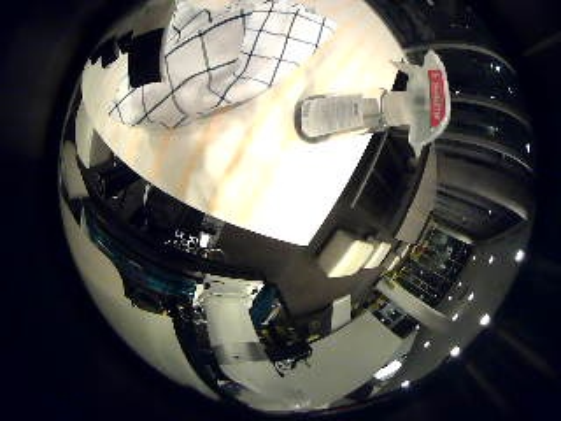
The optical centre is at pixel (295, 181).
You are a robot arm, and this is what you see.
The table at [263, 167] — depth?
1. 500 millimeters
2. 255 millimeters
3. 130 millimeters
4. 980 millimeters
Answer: 2
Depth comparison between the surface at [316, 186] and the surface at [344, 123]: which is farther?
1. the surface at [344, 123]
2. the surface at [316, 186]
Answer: 2
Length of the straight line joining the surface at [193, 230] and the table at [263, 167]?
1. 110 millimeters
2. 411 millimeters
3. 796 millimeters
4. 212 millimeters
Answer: 4
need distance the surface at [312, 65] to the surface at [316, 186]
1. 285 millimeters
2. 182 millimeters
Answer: 1
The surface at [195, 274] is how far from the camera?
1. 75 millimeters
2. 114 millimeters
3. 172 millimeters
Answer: 3
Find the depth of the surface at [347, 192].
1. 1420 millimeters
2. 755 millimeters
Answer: 1
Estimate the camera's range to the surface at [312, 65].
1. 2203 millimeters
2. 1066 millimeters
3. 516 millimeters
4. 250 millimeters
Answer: 4
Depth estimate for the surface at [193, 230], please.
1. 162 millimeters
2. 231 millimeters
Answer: 2
